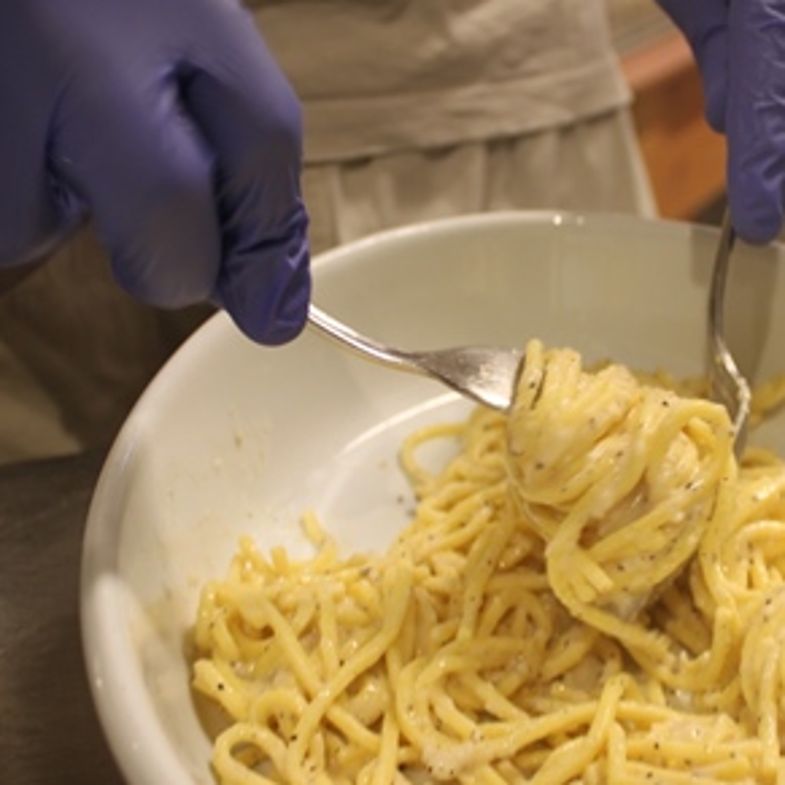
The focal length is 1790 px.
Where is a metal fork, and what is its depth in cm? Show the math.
Location: (718, 349)
Endpoints: (727, 209), (737, 451)
Apparent span = sqrt((737 - 727)^2 + (451 - 209)^2) = 242 px
Real span ≈ 9.0 cm
Depth = focal length * real span / apparent span = 1790 * 9.0 / 242 = 66.6 cm
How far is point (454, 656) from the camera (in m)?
0.577
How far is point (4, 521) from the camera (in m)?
0.643
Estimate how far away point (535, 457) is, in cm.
58.1
